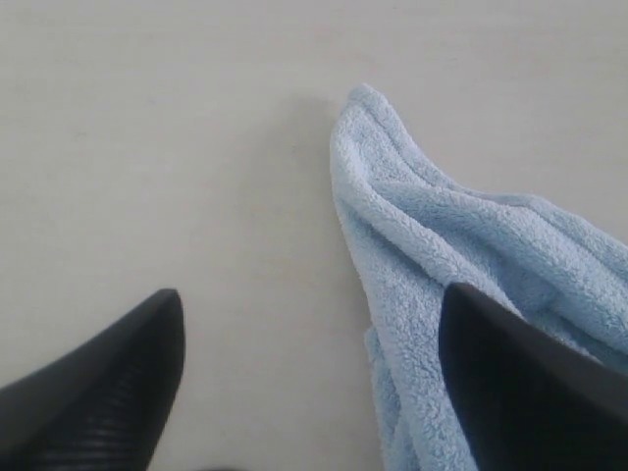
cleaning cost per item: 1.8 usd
<question>The point at column 148, row 147 is it farther from camera than point column 287, row 272? Answer yes or no.</question>
<answer>Yes.</answer>
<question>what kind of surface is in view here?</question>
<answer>it's a plain, pale greyish-beige flat surface.</answer>
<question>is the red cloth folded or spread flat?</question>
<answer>it's light blue, not red, and it's loosely folded.</answer>
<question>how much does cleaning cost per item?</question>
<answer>1.8 usd</answer>
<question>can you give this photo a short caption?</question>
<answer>crumpled cloth beneath a gripper</answer>
<question>How far away does point column 330, row 68 sit from the point where this was shot, in cm? Use a full sentence.</question>
<answer>The distance from the camera to point column 330, row 68 is 41.4 centimetres.</answer>
<question>What is the depth value of point column 613, row 151, in cm? Use a full sentence.</question>
<answer>Seen from the camera, point column 613, row 151 lies at a depth of 34.0 centimetres.</answer>
